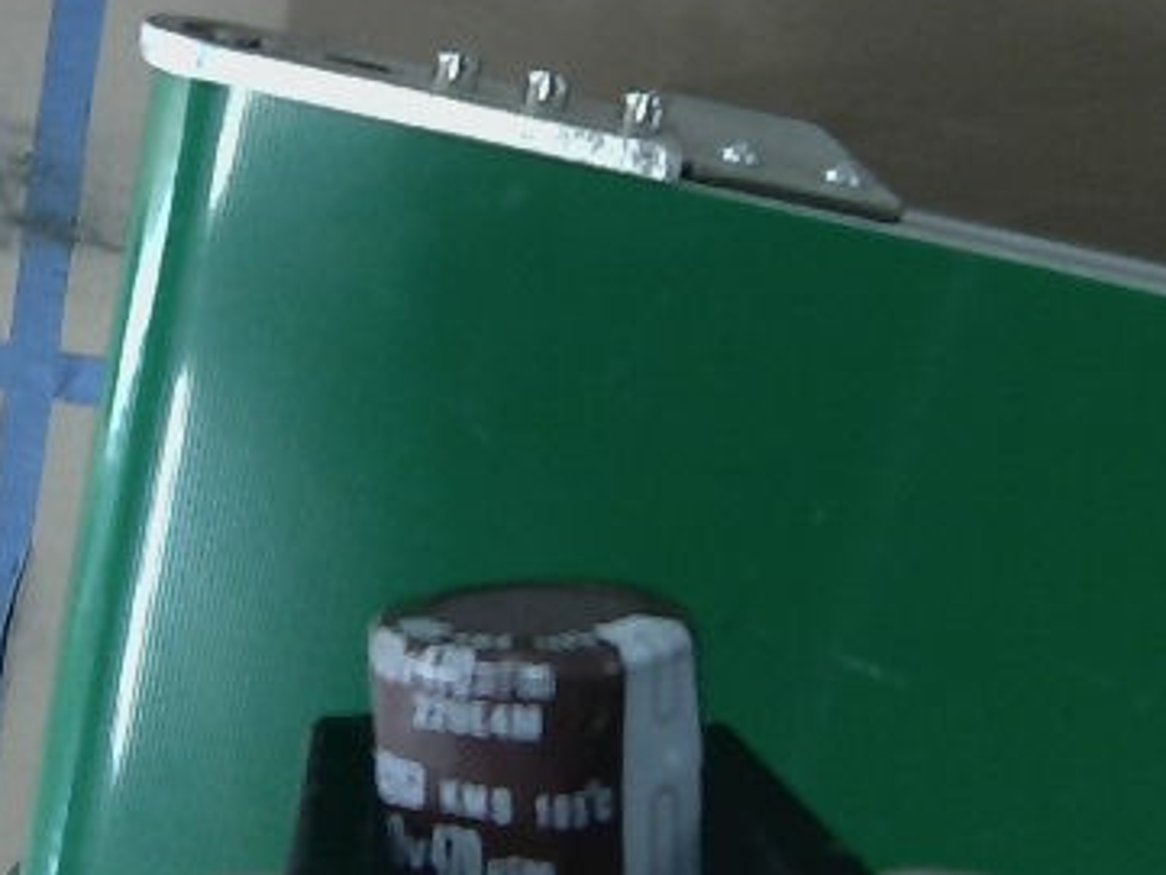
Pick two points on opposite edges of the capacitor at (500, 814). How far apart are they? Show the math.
Actual size ≈ 2.9 cm
Opposite edges: (381, 816), (697, 812)
Apparent size = √((697 − 381)² + (816 − 812)²) = 316 px
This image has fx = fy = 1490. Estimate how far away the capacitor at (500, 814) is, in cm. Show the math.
Distance = focal length × actual size ÷ apparent size = 1490 × 2.9 ÷ 316 = 13.7 cm
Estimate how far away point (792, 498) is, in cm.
23.4
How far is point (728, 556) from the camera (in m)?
0.237
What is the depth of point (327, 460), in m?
0.235
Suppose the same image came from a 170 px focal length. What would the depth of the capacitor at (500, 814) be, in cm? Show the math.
Distance = focal length × actual size ÷ apparent size = 170 × 2.9 ÷ 316 = 1.6 cm
